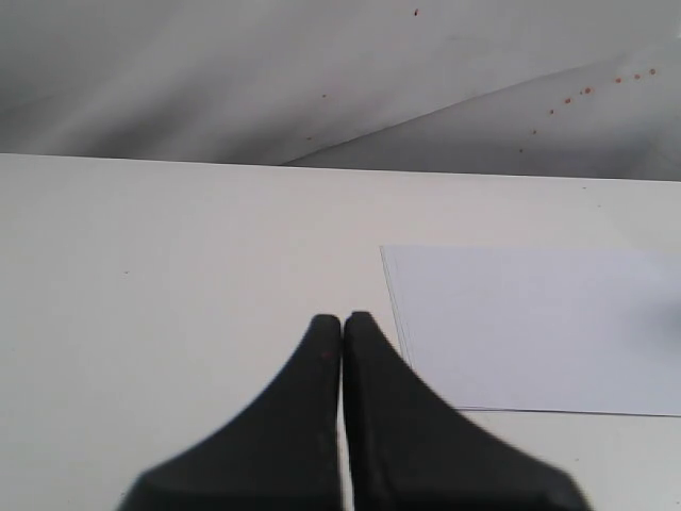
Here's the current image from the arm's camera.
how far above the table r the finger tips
I'd estimate 19.7 centimetres.
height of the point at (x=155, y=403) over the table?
It's 0.0 centimetres up.
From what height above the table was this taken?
The camera is at 28.5 centimetres.
